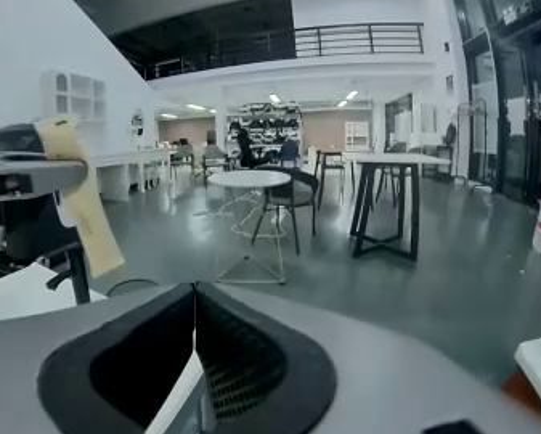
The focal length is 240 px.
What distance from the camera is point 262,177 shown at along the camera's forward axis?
1.519 meters

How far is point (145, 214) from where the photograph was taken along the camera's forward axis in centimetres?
278.4

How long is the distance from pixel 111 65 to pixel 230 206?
3190mm

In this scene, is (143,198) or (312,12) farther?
(312,12)

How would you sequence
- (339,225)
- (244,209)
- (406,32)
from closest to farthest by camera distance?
(339,225) < (244,209) < (406,32)

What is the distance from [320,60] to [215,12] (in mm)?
3681

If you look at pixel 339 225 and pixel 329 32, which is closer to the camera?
pixel 339 225

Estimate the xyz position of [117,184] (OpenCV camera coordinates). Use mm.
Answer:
(-2317, -439, 3191)

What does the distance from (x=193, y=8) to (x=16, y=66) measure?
18.604 feet

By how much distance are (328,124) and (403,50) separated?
5442mm

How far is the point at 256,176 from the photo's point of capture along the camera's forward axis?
5.086 feet

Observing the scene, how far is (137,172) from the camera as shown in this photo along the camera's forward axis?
12.716 ft

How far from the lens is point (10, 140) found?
2.983ft

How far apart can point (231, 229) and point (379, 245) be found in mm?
1378

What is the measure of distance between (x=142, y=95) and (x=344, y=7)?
218.88 inches

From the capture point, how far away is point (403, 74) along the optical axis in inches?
205.09

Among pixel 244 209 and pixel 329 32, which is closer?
pixel 244 209

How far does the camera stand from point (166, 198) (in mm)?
3579

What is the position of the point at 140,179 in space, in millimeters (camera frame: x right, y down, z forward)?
(-2265, -612, 3794)

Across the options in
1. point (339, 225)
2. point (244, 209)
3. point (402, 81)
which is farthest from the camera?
point (402, 81)

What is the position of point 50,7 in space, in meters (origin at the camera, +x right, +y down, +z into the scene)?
(-2.768, -2.728, 1.519)

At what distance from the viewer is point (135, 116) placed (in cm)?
380.4

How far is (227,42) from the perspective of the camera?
590.6 cm
